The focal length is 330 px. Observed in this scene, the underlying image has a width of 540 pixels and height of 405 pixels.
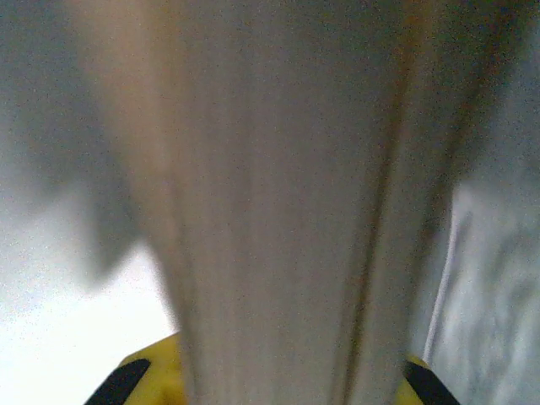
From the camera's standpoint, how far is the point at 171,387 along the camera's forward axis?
0.185 feet

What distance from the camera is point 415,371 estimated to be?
0.060 metres

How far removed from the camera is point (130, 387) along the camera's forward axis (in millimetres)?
55

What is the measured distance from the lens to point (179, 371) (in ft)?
0.199

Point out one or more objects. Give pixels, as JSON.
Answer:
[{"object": "book", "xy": [278, 194]}]
